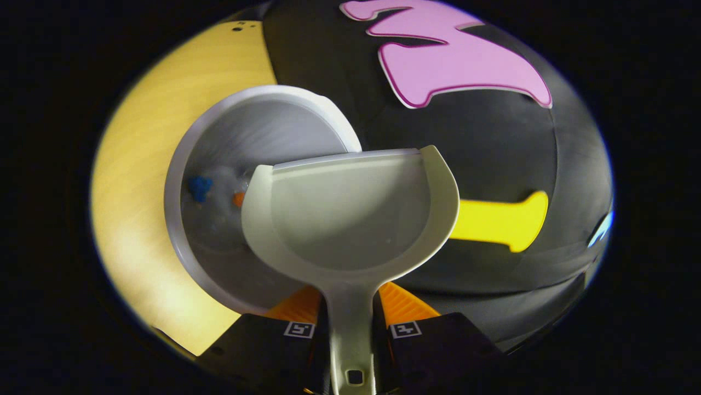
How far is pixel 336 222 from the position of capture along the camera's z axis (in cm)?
17.0

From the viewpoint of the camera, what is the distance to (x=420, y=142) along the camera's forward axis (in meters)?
0.257

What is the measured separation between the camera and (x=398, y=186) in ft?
0.571

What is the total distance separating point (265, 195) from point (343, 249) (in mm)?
108

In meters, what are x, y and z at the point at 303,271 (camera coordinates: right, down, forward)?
(-0.040, 0.066, 0.132)

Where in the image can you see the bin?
(181, 164)

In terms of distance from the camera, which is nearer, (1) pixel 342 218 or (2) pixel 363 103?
(1) pixel 342 218

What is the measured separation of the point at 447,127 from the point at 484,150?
0.072 meters

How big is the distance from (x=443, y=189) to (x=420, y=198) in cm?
2.6

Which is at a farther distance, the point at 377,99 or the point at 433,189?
the point at 377,99

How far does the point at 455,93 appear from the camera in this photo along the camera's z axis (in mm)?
177

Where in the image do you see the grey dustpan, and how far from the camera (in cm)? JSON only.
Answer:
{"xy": [350, 214], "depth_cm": 17.1}

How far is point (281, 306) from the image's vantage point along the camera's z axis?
87 millimetres

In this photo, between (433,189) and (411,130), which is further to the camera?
(411,130)

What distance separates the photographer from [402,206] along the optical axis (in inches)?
6.61

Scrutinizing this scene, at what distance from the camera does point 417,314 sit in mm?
76

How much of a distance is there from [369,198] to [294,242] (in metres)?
0.090

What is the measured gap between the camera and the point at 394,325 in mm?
64

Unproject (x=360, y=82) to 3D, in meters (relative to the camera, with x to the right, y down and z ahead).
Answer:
(0.016, -0.234, 0.235)
